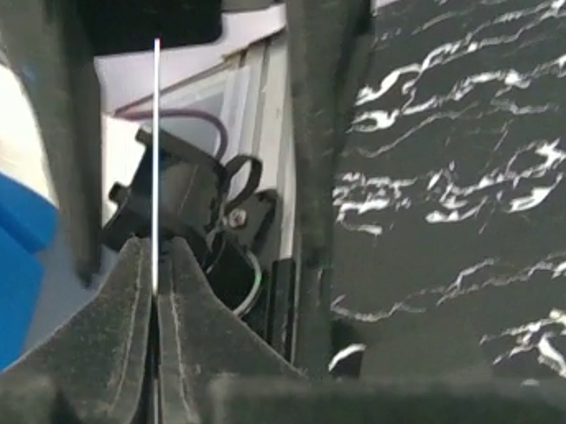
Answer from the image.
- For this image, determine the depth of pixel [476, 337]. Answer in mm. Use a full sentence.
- The photo places pixel [476, 337] at a depth of 443mm.
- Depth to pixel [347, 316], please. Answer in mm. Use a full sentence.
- The photo places pixel [347, 316] at a depth of 494mm.
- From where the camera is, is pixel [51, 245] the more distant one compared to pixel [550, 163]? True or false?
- True.
